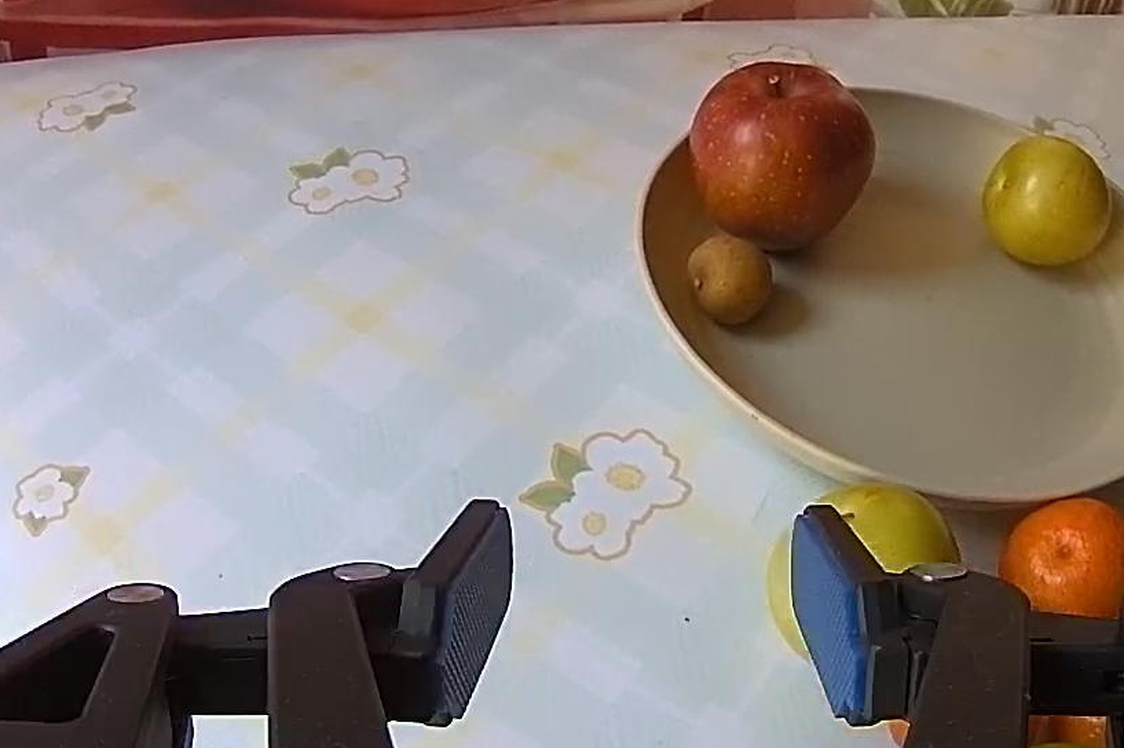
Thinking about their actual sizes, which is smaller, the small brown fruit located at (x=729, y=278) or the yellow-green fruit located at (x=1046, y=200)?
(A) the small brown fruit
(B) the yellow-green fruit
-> (A)
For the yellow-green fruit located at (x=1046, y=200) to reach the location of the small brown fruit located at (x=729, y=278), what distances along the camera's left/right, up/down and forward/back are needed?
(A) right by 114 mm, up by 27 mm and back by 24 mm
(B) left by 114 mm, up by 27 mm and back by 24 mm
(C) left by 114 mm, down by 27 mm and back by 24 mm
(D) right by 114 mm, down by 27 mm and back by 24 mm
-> (C)
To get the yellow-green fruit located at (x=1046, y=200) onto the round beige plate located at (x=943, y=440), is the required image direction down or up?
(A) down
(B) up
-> (A)
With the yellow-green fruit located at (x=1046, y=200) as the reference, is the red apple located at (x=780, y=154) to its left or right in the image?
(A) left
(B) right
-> (A)
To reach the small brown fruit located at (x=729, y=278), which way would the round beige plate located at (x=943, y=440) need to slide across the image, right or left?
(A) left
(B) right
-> (A)
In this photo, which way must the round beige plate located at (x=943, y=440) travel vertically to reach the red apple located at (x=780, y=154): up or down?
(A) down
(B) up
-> (B)
